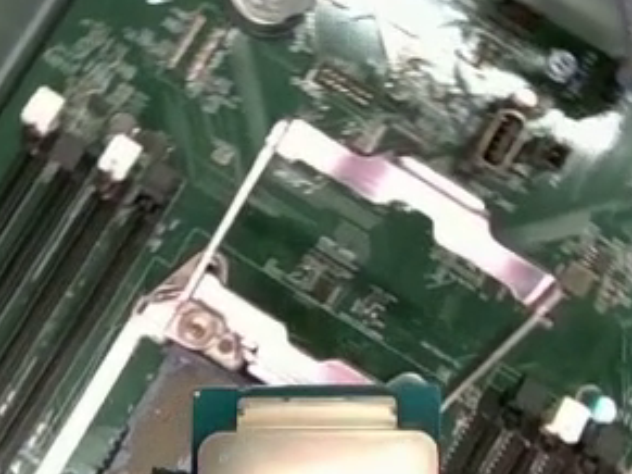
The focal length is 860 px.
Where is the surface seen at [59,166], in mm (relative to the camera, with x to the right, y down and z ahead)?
(-61, -17, 199)

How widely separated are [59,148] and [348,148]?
68 mm

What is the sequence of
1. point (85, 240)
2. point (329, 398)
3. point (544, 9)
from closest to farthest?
point (329, 398) → point (85, 240) → point (544, 9)

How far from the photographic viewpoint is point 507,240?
0.212 metres

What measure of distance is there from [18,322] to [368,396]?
0.091 metres

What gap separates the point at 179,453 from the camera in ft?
0.666

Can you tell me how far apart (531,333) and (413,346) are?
29 mm

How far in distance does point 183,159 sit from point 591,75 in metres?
0.103

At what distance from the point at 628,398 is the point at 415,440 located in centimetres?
8.5

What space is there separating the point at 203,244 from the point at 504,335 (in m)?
0.076

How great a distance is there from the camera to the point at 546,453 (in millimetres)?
203

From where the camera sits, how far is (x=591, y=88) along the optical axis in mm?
213

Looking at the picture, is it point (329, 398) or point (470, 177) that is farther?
point (470, 177)

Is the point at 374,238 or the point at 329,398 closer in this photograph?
the point at 329,398

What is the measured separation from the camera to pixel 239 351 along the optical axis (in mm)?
203

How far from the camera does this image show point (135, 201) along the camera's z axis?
0.195m

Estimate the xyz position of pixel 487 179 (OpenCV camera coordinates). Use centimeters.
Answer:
(4.2, -1.4, 21.1)

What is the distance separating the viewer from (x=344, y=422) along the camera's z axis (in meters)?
0.154

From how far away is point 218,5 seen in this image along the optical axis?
0.680 feet

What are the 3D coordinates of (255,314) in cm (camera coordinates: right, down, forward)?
(-1.4, 1.8, 20.2)

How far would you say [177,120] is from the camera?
20.6 cm

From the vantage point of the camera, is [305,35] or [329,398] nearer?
[329,398]

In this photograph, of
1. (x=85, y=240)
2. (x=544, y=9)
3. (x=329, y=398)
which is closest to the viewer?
(x=329, y=398)
